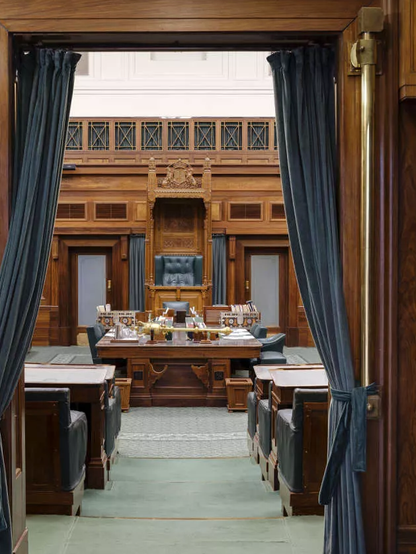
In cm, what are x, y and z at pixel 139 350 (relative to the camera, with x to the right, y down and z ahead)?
(-73, 78, 692)

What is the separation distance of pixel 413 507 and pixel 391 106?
154 centimetres

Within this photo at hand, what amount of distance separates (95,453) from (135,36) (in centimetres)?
292

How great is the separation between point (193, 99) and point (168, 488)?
9653 mm

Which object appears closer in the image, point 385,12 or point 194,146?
point 385,12

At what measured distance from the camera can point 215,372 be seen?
24.0 ft

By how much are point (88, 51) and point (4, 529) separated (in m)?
1.97

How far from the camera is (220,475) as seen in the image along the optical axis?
4932 millimetres

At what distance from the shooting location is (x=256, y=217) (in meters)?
11.6

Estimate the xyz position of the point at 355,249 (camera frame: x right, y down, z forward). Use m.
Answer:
(0.58, -0.11, 2.63)

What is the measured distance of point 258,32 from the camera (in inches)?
102

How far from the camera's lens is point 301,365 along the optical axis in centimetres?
480

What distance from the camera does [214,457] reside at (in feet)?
17.8

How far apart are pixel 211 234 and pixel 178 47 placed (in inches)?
336

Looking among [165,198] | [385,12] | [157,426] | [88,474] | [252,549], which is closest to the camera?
[385,12]

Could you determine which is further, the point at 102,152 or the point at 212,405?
the point at 102,152

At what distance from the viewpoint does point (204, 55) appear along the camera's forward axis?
13060mm

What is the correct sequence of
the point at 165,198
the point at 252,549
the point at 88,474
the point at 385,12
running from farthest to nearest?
1. the point at 165,198
2. the point at 88,474
3. the point at 252,549
4. the point at 385,12

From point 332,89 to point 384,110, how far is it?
27 centimetres

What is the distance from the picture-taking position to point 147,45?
9.05 feet

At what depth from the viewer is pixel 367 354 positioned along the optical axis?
255 centimetres

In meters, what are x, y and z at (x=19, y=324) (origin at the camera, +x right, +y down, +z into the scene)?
(-0.74, 0.19, 2.54)
